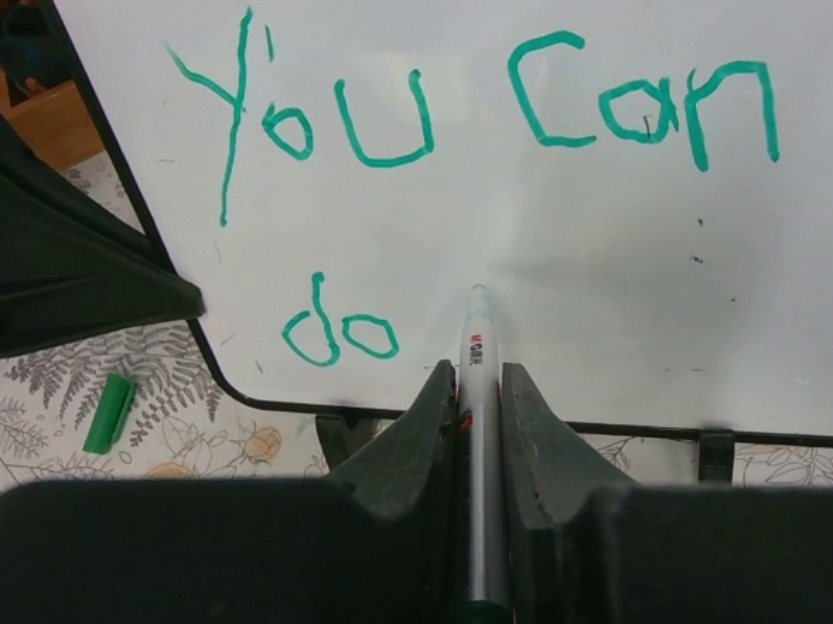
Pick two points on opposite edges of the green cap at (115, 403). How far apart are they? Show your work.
True size ≈ 4.1 cm
Edge pixels: (98, 453), (125, 375)
Size in the image = √((125 − 98)² + (453 − 375)²) = 83 px
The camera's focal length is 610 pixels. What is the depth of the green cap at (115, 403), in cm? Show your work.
Depth = focal length × true size ÷ size in the image = 610 × 4.1 ÷ 83 = 30.1 cm
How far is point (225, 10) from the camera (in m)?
0.184
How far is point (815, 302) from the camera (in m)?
0.199
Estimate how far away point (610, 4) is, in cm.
16.3
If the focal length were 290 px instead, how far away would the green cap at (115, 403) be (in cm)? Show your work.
Depth = focal length × true size ÷ size in the image = 290 × 4.1 ÷ 83 = 14.3 cm
